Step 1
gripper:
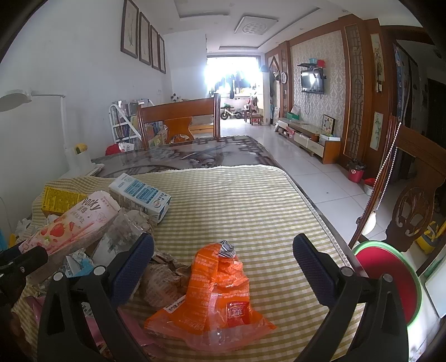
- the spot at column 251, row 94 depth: 478.8 cm
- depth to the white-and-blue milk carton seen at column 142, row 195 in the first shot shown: 28.0 cm
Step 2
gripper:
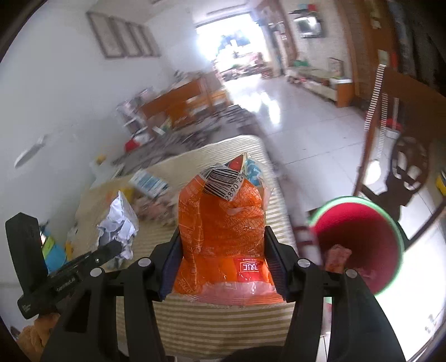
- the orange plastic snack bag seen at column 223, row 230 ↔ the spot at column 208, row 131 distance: 61.5 cm
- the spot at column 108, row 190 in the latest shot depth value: 59.3 cm
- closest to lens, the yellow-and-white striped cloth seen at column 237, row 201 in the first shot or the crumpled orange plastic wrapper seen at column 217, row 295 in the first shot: the crumpled orange plastic wrapper
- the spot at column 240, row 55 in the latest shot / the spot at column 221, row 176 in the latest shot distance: 555.4 cm
